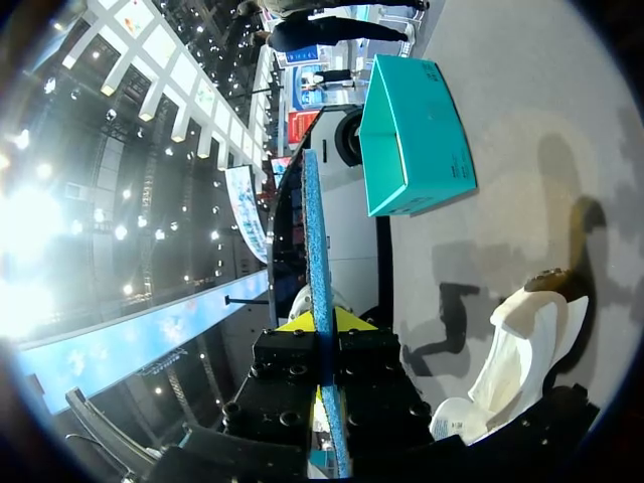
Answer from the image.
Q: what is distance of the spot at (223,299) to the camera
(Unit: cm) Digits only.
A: 648.4
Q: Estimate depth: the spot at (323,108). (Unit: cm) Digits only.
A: 274.8
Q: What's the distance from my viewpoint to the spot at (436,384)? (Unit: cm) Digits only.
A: 40.7
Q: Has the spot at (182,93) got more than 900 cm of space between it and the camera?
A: no
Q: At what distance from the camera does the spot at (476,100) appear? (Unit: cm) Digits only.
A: 23.8
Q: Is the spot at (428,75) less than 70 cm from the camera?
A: yes
